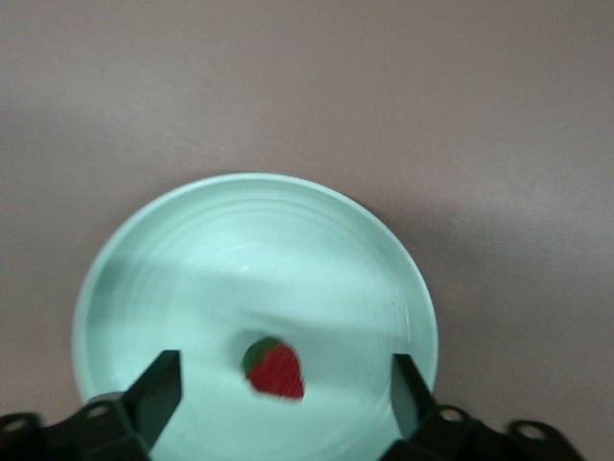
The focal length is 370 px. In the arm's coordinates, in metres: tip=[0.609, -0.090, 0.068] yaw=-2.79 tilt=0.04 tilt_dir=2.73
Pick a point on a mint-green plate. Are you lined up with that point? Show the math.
Mint-green plate: at (235, 259)
Going straight down, the gripper lands at: (290, 326)
Error right in the picture ≈ -0.032 m
Error up in the picture ≈ 0.041 m
Picture right, in the arm's axes = (cos(yaw), sin(yaw)) = (cos(-2.79), sin(-2.79)) = (-0.939, -0.344)
Picture up, in the arm's axes = (-sin(yaw), cos(yaw)) = (0.344, -0.939)
Move = error right × picture right + error up × picture up = -0.032 × (-0.939, -0.344) + 0.041 × (0.344, -0.939) = (0.044, -0.027) m
Goal = tip + move = (0.609, -0.090) + (0.044, -0.027) = (0.653, -0.117) m
Distance to move = √(0.044² + (-0.027)²) = 0.052 m
Lined up (within 0.02 m)? 0.052 ≥ 0.02, so no
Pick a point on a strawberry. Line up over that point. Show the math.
Strawberry: at (271, 367)
Going straight down, the gripper lands at: (290, 326)
Error right in the picture ≈ -0.009 m
Error up in the picture ≈ -0.014 m
Picture right, in the arm's axes = (cos(yaw), sin(yaw)) = (cos(-2.79), sin(-2.79)) = (-0.939, -0.344)
Picture up, in the arm's axes = (-sin(yaw), cos(yaw)) = (0.344, -0.939)
Move = error right × picture right + error up × picture up = -0.009 × (-0.939, -0.344) + (-0.014) × (0.344, -0.939) = (0.004, 0.016) m
Goal = tip + move = (0.609, -0.090) + (0.004, 0.016) = (0.613, -0.074) m
Distance to move = √(0.004² + 0.016²) = 0.016 m
Lined up already (within 0.02 m)? 0.016 < 0.02, so yes
